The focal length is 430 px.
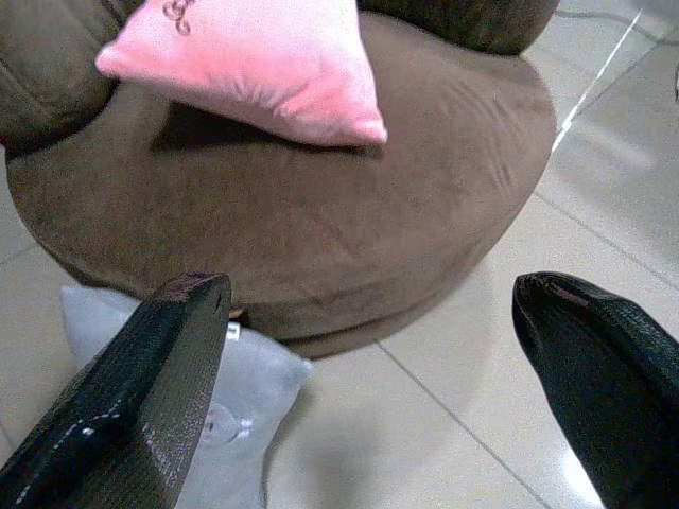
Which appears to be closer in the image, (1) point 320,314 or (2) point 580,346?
(2) point 580,346

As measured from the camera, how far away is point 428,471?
2.165 ft

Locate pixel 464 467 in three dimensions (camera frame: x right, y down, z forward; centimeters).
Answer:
(19.7, 33.4, 66.5)

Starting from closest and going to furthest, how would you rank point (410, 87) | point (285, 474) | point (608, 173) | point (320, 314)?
point (320, 314), point (410, 87), point (285, 474), point (608, 173)

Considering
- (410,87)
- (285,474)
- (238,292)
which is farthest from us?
(285,474)

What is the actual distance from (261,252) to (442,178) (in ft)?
0.736

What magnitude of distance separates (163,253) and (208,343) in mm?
388

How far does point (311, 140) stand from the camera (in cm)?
46.4

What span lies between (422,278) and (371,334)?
20.8cm

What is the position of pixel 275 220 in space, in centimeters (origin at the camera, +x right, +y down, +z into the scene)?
(-6.5, -3.3, 45.2)

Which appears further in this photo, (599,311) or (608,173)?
(608,173)

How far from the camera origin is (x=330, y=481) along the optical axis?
64.8 cm

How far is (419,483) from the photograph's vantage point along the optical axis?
0.651 metres

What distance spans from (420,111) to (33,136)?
461 millimetres

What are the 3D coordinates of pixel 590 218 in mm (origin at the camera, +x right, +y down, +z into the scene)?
(551, -70, 931)

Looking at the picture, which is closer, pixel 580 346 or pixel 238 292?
pixel 580 346

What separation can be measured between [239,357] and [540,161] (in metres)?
0.449

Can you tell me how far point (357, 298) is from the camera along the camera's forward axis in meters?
0.494

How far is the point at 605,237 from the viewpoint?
90.7cm

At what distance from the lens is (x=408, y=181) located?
48.7cm

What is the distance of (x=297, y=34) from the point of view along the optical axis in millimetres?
407

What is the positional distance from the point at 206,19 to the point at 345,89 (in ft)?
0.459

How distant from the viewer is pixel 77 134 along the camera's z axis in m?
0.528
